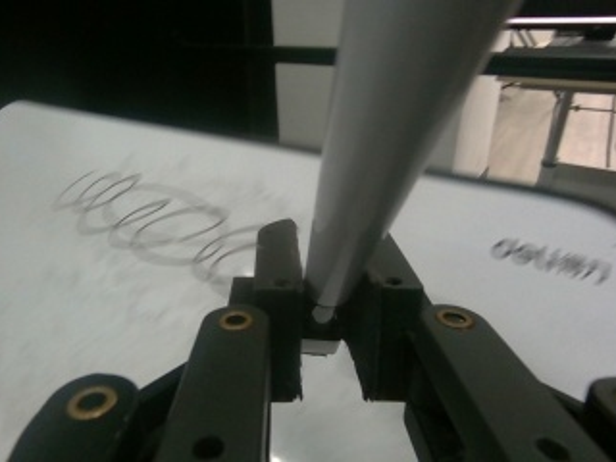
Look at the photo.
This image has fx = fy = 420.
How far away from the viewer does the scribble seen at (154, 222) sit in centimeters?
19.3 cm

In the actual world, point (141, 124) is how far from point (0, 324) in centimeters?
12.9 cm

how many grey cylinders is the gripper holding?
it's holding one grey cylinder.

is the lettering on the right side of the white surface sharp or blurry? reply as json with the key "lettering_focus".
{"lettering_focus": "blurry"}

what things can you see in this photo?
a black gripper holding a grey pen-like cylinder, a white board with a looping scribble and some printed lettering, and part of a room behind it.

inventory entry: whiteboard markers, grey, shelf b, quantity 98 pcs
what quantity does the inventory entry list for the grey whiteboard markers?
98 pcs

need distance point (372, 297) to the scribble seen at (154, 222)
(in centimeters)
14.3 cm

